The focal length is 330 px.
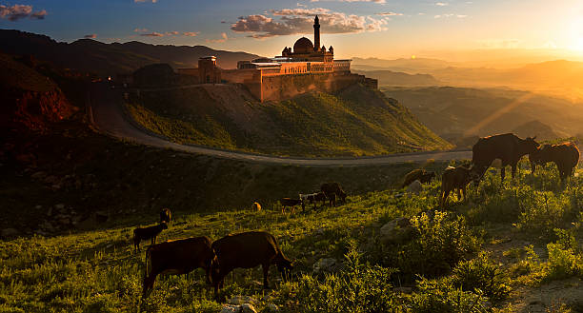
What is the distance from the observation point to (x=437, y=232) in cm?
895

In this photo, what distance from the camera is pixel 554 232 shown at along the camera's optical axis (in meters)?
8.91

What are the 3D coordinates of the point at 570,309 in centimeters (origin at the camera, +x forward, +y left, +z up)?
(548, -464, -255)

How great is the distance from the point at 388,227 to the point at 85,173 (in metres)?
30.8

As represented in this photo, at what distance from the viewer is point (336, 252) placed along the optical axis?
10.8m

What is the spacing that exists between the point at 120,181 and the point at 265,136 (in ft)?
100

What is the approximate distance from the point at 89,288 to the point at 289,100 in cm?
7267

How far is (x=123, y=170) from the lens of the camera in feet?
106

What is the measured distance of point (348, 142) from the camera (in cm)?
6550

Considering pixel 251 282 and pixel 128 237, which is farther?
pixel 128 237

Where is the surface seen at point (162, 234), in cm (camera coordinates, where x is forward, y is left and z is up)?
(1805, 707, -428)

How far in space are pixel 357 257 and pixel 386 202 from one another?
10.8 meters

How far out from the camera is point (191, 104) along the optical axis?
190 ft

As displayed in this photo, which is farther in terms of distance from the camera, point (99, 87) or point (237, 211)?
point (99, 87)

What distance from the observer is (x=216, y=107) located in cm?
6050

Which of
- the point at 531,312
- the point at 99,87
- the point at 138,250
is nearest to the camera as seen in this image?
the point at 531,312

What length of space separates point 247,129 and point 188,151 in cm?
2456

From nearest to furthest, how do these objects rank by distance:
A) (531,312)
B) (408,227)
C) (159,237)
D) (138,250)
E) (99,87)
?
1. (531,312)
2. (408,227)
3. (138,250)
4. (159,237)
5. (99,87)

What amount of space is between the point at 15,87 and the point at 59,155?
19926mm

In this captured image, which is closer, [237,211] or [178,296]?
[178,296]

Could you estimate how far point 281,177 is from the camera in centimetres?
2966

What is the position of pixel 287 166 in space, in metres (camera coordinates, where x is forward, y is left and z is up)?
(31.38, 0.41, -0.91)

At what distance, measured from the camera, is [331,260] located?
10.3 meters
